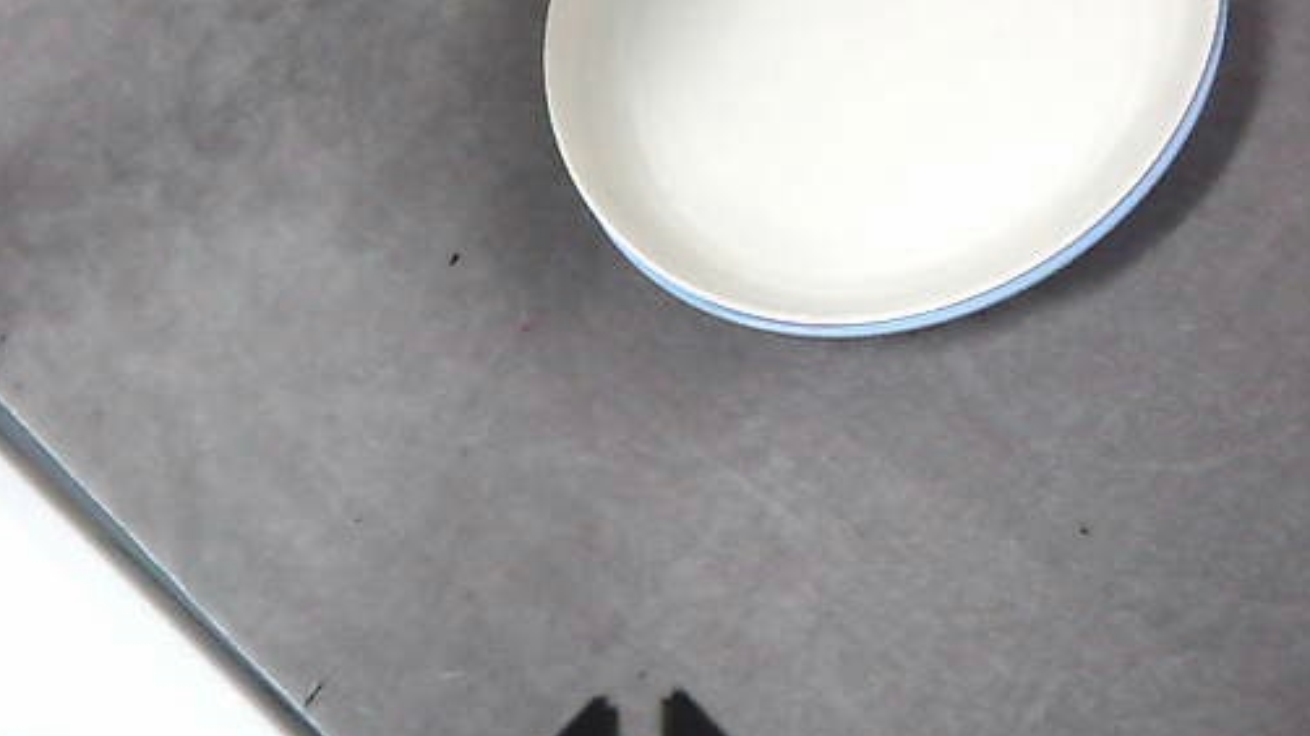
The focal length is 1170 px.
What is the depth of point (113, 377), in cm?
45.6
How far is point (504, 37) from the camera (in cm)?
44.1
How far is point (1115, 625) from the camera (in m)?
0.310
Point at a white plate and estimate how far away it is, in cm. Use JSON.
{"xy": [888, 69], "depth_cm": 37.2}
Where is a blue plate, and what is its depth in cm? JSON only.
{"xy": [1136, 197], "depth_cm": 31.6}
